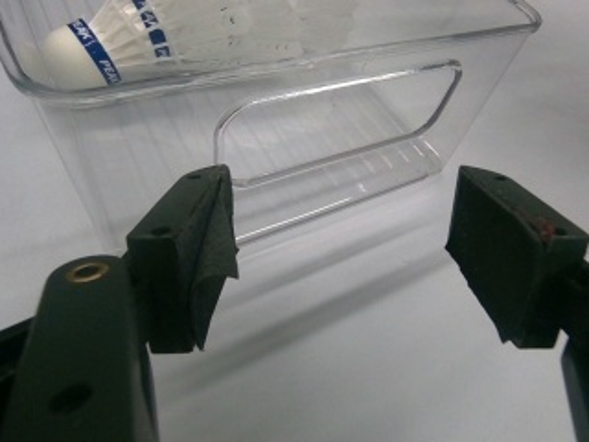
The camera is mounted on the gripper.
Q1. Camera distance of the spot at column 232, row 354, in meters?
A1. Approximately 0.129 meters.

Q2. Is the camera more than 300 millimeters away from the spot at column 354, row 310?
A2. No.

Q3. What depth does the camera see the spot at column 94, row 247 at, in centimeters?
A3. About 14.3 centimeters.

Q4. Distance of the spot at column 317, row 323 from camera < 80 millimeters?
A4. No.

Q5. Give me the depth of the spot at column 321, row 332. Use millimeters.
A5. It's roughly 138 millimeters from the lens.

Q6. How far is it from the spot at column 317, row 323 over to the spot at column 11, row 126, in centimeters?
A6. I get 14.6 centimeters.

